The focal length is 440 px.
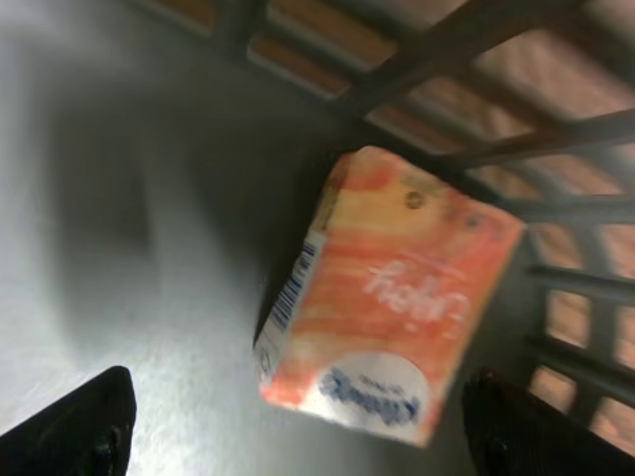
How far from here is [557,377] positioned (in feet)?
0.466

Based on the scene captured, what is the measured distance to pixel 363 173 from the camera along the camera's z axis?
0.109 m

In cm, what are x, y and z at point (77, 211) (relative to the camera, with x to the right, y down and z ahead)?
(-6.5, -0.7, 11.5)

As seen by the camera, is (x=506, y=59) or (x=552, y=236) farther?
(x=552, y=236)

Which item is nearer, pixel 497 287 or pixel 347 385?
pixel 347 385

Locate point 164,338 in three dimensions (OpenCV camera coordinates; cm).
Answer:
(-4.5, 3.0, 12.7)

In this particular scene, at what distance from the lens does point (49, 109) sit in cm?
11.0

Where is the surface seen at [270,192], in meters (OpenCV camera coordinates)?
(-0.014, -0.013, 0.128)

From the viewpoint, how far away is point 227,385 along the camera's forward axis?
0.133m

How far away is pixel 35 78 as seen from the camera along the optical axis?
10.7 centimetres

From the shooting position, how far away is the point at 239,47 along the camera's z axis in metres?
0.104

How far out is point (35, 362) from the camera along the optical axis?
0.387 ft

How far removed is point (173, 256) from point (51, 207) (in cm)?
3.5

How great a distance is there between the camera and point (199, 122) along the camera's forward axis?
4.71 inches

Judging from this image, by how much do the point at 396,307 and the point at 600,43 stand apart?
0.071 meters

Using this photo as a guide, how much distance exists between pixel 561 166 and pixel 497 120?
0.021 m

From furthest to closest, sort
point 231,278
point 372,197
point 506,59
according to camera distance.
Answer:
point 231,278
point 372,197
point 506,59

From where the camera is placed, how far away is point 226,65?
4.48 inches

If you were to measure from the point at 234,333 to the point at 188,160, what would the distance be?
0.053 m

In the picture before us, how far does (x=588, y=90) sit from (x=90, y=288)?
124 mm

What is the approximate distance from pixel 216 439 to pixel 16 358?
6.3cm

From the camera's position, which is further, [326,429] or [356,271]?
[326,429]

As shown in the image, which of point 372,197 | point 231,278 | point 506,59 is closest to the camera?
point 506,59
